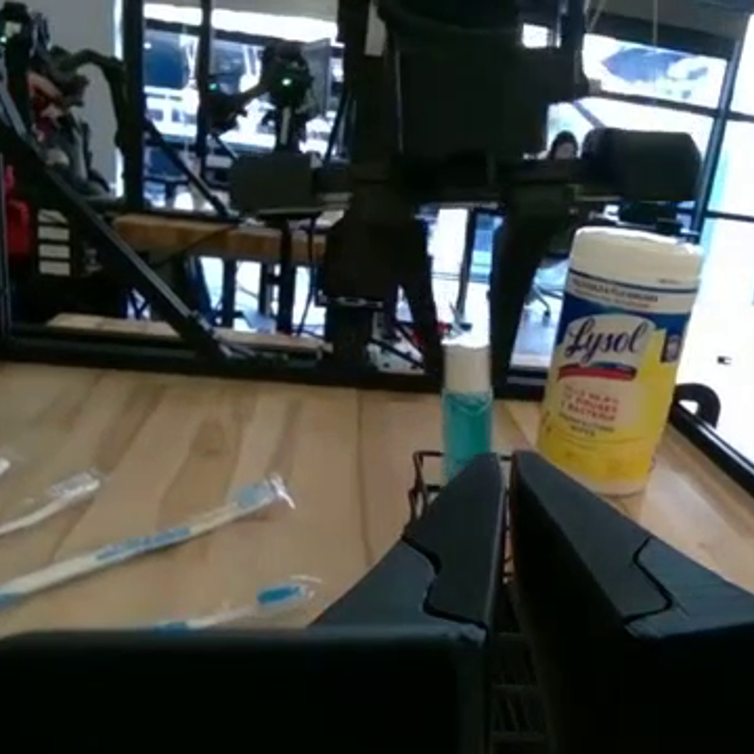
Would an arrow drawn from the gripper pointing toward the plastic-wrapped toothbrush at (254, 499) aim to the left or right?
A. right
B. left
B. left
Which side edge of the image does the plastic-wrapped toothbrush at (254, 499) manage to be nearer to than the white cap at (463, 348), left or right?
A. right
B. left
B. left
